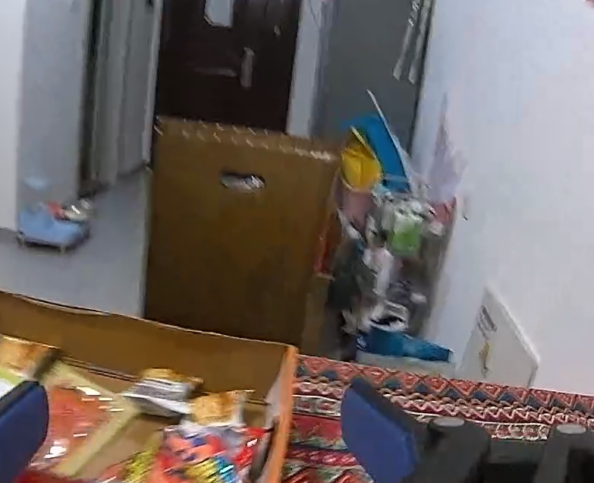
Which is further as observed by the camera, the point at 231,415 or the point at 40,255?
the point at 40,255

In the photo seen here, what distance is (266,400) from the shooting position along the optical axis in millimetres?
514

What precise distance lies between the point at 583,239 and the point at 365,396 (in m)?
1.02

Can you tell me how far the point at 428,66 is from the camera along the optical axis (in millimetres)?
2707

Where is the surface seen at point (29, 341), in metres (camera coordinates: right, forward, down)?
(-0.267, 0.515, 0.101)

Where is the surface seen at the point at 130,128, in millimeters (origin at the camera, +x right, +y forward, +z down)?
(-1326, 4347, -919)

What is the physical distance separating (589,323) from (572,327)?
5.8 centimetres

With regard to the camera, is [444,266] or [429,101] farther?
[429,101]

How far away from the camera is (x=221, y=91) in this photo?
4627 millimetres

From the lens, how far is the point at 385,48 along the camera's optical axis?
2.83m

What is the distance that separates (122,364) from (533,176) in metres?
1.11

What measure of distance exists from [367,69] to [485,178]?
141.2 cm

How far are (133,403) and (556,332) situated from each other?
34.40 inches

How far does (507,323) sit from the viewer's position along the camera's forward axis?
49.87 inches

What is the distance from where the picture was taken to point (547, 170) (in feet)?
3.97

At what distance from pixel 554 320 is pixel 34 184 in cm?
265.3

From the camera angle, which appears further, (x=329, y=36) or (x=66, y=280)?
(x=329, y=36)

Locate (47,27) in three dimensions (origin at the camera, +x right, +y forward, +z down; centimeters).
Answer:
(-129.0, 264.4, -116.2)

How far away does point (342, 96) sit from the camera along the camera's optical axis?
2.92 m

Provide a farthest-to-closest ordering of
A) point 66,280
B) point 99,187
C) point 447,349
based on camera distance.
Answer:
point 99,187, point 66,280, point 447,349

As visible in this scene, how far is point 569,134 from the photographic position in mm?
1105

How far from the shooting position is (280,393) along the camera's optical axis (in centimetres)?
46.6

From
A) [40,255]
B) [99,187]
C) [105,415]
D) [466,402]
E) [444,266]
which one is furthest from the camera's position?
[99,187]
